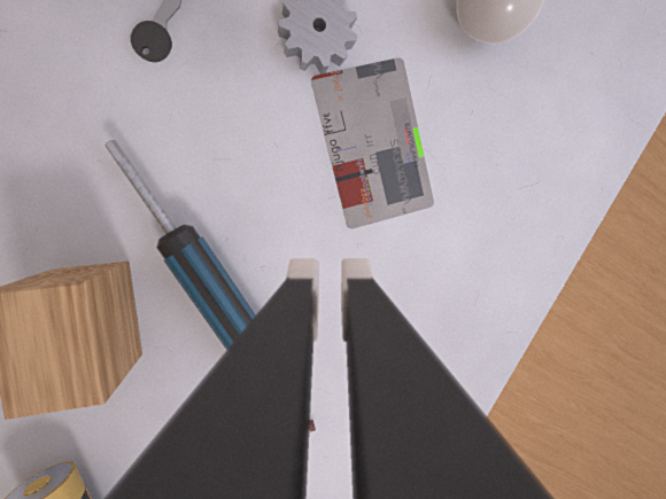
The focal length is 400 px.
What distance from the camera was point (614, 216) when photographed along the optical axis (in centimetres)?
122.8

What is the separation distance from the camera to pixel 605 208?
0.836ft

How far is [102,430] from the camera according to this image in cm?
21.6

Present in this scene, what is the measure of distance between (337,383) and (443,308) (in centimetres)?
7.9

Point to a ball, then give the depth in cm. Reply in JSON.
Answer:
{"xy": [500, 0], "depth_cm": 18.7}

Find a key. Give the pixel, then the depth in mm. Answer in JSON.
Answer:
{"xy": [156, 28], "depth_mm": 193}

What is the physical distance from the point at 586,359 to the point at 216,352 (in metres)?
1.394

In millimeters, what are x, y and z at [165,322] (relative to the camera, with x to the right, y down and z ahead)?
(-90, 40, 215)

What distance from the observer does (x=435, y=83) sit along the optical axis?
22.5 cm

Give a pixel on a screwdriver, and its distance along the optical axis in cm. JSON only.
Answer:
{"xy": [193, 264], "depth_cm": 19.2}

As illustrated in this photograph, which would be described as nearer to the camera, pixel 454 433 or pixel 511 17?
pixel 454 433

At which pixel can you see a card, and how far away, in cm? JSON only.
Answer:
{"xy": [373, 141], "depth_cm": 22.2}

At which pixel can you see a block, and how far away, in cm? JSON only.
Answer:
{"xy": [62, 337], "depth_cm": 15.5}

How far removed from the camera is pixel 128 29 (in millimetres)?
193

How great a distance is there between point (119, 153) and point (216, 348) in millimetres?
113

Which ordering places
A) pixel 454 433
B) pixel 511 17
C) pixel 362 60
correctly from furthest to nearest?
pixel 362 60, pixel 511 17, pixel 454 433

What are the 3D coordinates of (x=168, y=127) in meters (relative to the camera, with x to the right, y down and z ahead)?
(-0.085, -0.063, 0.202)

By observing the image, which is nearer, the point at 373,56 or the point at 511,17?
the point at 511,17

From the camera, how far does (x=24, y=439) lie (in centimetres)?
20.9

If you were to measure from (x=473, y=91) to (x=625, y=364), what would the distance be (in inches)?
57.26

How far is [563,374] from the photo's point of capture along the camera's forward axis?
4.148 feet

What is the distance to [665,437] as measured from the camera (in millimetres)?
1369

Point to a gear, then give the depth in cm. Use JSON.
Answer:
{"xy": [322, 18], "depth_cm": 19.8}
